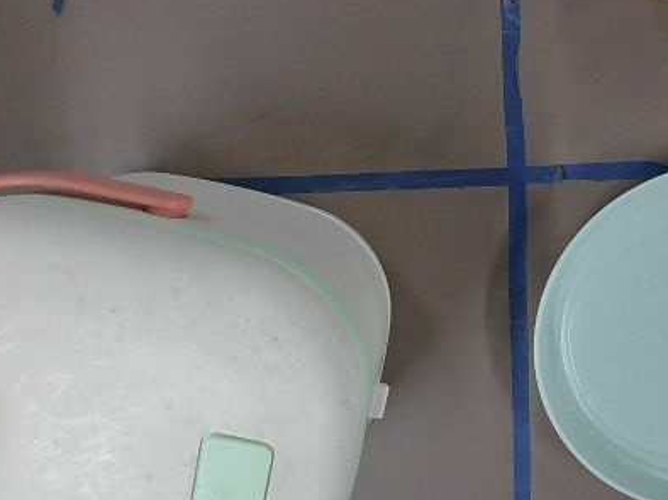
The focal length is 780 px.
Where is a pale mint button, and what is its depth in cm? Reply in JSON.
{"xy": [234, 465], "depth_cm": 27.7}
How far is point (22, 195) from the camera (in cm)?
29.5
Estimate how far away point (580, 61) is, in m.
0.42
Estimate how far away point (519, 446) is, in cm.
47.0
